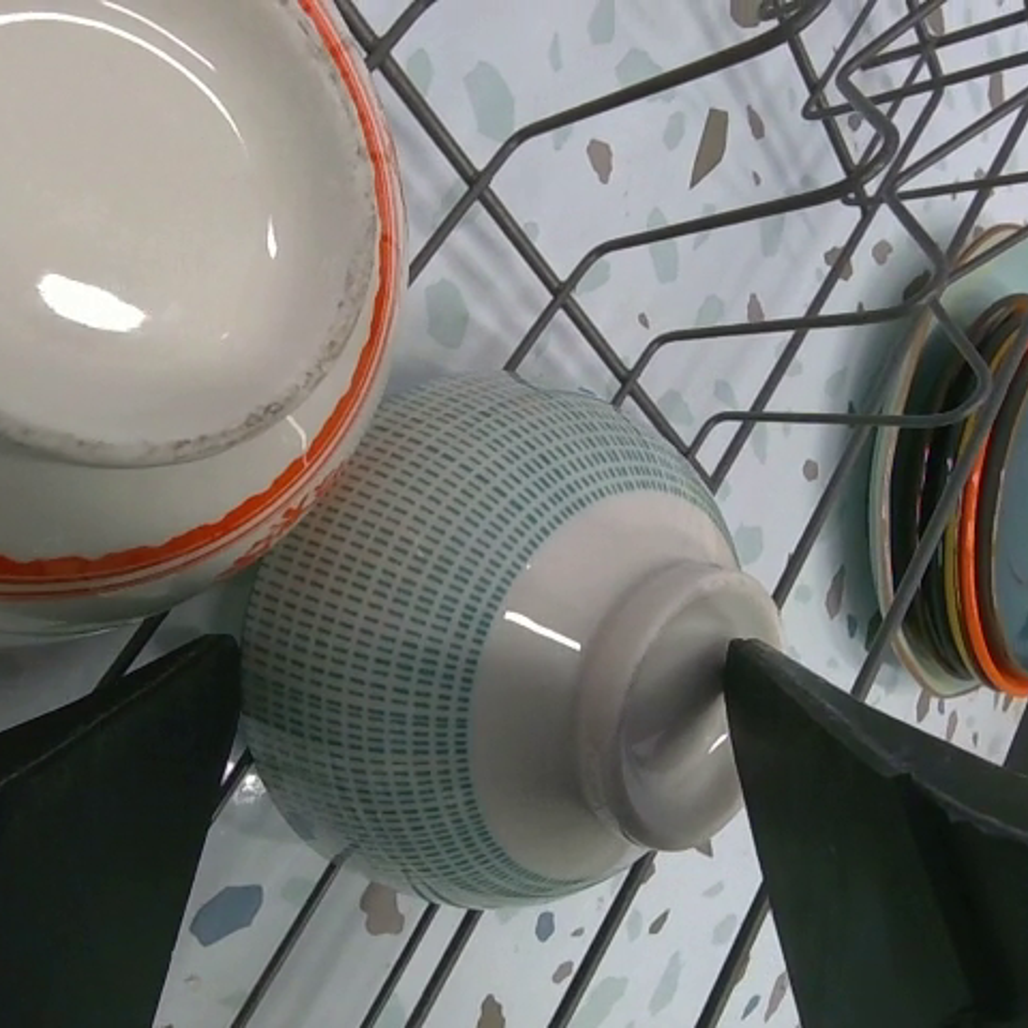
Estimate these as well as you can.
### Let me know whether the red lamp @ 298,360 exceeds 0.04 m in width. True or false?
not in this picture

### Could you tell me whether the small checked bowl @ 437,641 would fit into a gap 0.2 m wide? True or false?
true

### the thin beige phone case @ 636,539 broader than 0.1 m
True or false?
thin beige phone case not found

